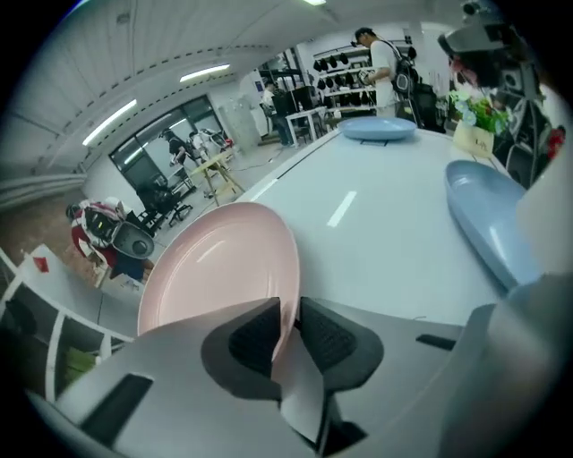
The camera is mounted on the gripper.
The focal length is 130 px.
Query: Range to the pink plate at (215,268)? Report lengths in centimetres. Leave out the unit.
Result: 17.2
Query: what's the real distance point (170,238) to the pink plate at (215,268)
Report lengths in centimetres. Leave out the unit.
Result: 290.1
Query: How far does point (171,238) lie from the point of view of this shot? Report lengths in centimetres. Leave out the unit.
Result: 208.8
Query: For this photo, is point (326,293) or point (292,208) closer to the camera?
Result: point (326,293)
Query: Does point (329,244) appear closer to the camera than point (211,198) in this picture?
Result: yes
Query: Need the farther of point (170,238) and point (277,199) from the camera.
Result: point (170,238)
